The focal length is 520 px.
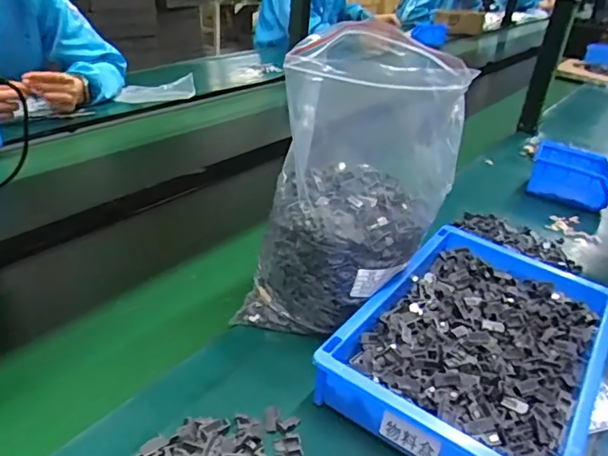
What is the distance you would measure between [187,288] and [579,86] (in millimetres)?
1699

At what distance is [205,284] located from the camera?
0.625m

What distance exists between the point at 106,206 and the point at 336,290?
1.531 ft

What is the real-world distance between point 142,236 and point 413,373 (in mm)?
522

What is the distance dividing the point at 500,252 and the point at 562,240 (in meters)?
0.238

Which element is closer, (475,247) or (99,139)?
(475,247)

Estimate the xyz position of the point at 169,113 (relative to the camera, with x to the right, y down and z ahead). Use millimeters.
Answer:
(-310, -263, 1193)

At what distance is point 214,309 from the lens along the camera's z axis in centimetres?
61.4

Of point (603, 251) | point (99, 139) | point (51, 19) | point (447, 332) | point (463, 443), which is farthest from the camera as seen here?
point (51, 19)

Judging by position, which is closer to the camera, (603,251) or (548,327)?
(548,327)

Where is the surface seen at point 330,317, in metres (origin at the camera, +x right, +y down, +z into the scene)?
(0.027, 0.090, 0.525)

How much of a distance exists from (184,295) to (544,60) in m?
0.922

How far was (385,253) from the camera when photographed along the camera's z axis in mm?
496

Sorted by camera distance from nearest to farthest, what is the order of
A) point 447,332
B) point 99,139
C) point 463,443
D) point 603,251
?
point 463,443 < point 447,332 < point 603,251 < point 99,139

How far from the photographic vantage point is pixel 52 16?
1230 mm

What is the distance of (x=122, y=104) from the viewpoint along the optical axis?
126.5 centimetres

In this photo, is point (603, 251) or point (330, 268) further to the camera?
point (603, 251)

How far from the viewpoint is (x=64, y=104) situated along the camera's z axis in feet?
3.609

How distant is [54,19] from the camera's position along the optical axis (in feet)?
4.050

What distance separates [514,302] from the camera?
0.573m

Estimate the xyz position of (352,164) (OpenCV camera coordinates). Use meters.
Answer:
(0.054, -0.071, 0.579)

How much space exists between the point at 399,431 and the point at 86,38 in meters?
1.230

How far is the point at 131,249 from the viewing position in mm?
828
